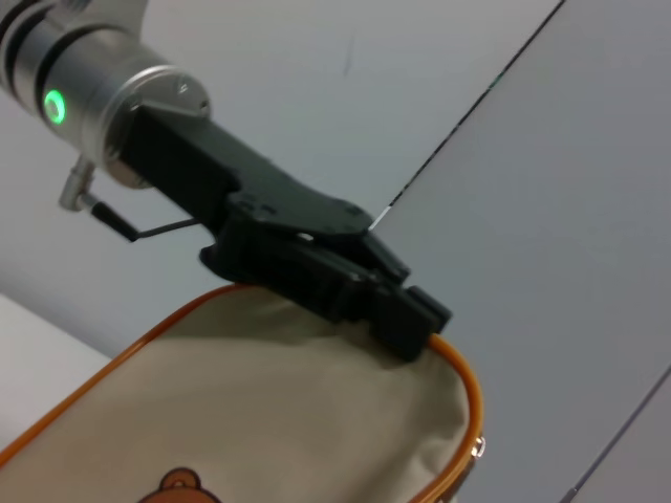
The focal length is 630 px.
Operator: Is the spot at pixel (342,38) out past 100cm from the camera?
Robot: no
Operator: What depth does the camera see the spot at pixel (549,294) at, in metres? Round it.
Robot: Close to 0.58m.
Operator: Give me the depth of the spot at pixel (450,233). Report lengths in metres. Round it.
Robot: The spot at pixel (450,233) sits about 0.69m away.
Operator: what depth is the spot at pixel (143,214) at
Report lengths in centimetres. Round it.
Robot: About 66cm from the camera.
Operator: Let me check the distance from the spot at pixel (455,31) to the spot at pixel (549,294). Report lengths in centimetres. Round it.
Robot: About 33cm.
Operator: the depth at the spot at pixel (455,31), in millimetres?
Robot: It's 730mm away.
